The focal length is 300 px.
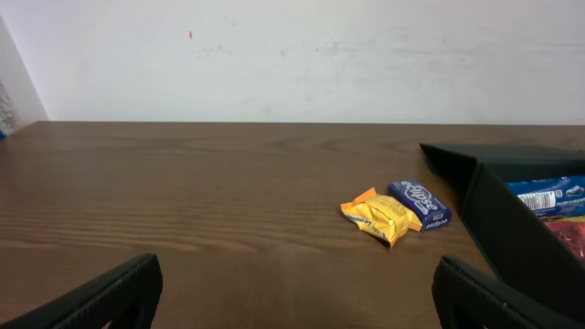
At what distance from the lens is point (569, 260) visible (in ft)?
0.716

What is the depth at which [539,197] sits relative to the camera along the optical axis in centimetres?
30.0

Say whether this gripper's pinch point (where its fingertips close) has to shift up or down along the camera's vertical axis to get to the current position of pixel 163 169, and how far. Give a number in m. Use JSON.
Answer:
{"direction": "up", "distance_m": 0.027}

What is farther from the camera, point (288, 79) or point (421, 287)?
point (288, 79)

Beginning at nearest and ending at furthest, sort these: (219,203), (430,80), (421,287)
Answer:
(421,287) → (219,203) → (430,80)

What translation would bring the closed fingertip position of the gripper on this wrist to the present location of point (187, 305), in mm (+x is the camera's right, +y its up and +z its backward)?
(-95, -92, -169)

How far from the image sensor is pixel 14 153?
500mm

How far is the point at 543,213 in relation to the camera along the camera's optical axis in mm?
308

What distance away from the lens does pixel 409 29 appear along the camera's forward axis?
1.715 ft

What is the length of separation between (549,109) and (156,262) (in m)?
0.760

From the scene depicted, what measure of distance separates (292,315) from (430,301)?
0.127m

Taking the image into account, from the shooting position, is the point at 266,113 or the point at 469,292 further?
the point at 266,113

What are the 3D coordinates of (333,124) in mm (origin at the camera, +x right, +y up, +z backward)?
(78, 83, -607)

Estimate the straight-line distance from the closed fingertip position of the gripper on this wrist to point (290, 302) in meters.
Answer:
0.194

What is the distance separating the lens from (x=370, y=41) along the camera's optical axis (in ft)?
1.751

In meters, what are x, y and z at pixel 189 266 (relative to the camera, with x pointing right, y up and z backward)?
(-0.107, -0.103, -0.302)

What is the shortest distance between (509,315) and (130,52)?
65.4cm

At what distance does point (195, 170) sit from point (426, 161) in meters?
0.369

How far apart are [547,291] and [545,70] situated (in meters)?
0.497

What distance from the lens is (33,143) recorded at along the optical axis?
537mm

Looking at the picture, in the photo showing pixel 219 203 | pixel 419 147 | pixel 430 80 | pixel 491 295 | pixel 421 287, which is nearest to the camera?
pixel 491 295

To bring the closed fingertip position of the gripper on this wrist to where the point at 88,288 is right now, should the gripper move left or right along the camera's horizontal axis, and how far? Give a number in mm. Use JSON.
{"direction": "left", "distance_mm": 47}

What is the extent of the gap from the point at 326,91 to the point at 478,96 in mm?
300

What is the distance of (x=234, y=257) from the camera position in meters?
0.311

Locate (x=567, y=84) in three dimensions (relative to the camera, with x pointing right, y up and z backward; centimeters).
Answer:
(52.3, 15.5, -56.5)

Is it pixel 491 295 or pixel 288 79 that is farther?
pixel 288 79

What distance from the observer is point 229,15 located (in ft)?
1.692
